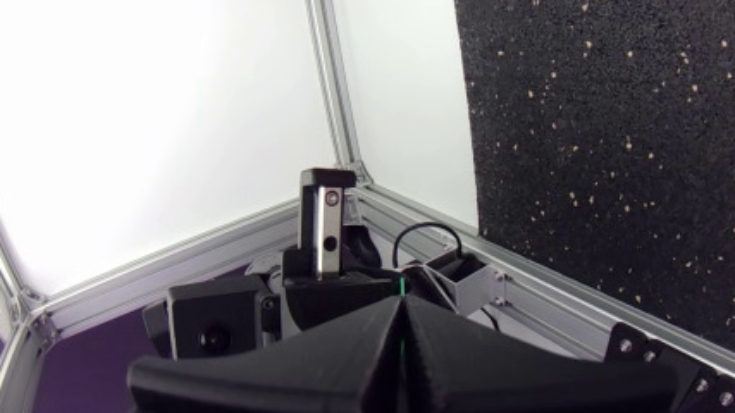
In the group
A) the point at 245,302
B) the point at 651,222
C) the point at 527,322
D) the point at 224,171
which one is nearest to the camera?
the point at 245,302

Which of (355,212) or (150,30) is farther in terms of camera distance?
(355,212)

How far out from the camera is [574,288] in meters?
0.36

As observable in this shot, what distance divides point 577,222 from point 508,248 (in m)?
0.12

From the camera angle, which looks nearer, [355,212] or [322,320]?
[322,320]

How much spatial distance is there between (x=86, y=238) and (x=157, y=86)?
0.31 metres

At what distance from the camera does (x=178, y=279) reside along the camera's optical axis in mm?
654

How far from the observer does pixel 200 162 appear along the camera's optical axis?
2.221 feet

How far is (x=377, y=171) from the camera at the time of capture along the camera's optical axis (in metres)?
0.73

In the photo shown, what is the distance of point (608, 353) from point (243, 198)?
0.65 m

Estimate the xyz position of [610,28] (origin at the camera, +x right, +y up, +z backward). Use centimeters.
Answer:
(18.7, 14.1, -24.1)

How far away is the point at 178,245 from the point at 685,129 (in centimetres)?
75.7

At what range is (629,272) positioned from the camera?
0.30 m

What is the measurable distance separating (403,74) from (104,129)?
20.73 inches

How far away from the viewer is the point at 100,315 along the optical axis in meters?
0.60

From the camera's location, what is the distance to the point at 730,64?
0.532 ft

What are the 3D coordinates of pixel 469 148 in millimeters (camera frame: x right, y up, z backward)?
(126, 72, -472)

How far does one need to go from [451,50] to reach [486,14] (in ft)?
0.28

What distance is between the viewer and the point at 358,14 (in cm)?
59.0

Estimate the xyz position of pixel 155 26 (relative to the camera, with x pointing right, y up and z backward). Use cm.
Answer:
(-38.1, 31.1, -56.6)

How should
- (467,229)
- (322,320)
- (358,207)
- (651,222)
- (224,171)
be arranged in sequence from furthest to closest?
(358,207) > (224,171) > (467,229) > (651,222) > (322,320)

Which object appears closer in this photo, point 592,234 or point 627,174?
point 627,174

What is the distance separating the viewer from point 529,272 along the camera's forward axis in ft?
1.33
